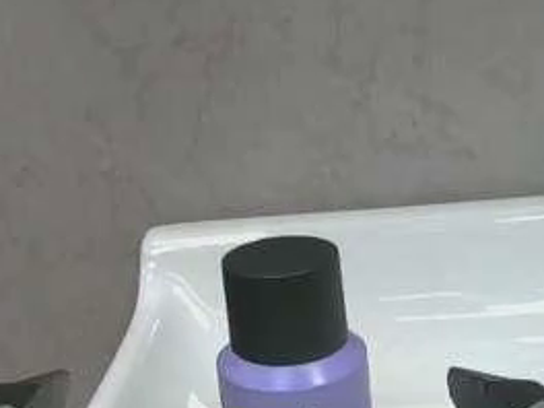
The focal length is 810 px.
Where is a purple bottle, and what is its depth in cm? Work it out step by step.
Pixel: (293, 371)
Endpoints: (229, 345), (363, 345)
Span in the image = 363 - 229 = 134 px
True span ≈ 3.8 cm
Distance from the camera = focal length * true span / span in the image = 810 * 3.8 / 134 = 23.0 cm
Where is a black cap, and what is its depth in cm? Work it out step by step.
Pixel: (281, 279)
Endpoints: (228, 307), (343, 293)
Span in the image = sqrt((343 - 228)^2 + (307 - 293)^2) = 116 px
True span ≈ 3.2 cm
Distance from the camera = focal length * true span / span in the image = 810 * 3.2 / 116 = 22.3 cm
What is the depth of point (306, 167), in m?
0.429
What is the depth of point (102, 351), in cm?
47.9
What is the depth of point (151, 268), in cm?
41.8
